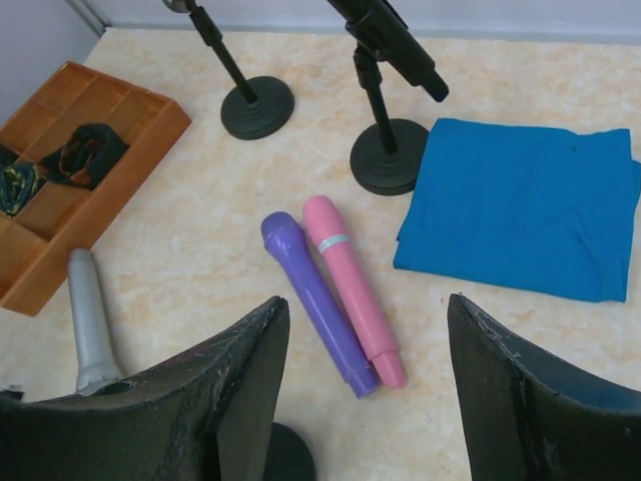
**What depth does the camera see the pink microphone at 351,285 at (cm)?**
That's 46.6 cm.

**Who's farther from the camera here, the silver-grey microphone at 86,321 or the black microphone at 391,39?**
The silver-grey microphone sits farther back.

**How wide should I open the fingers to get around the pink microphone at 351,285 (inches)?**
roughly 1.4 in

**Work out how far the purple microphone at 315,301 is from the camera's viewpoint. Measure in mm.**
That's 465 mm.

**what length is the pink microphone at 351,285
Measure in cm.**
That's around 23.4 cm.

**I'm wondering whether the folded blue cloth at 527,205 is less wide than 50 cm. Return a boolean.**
true

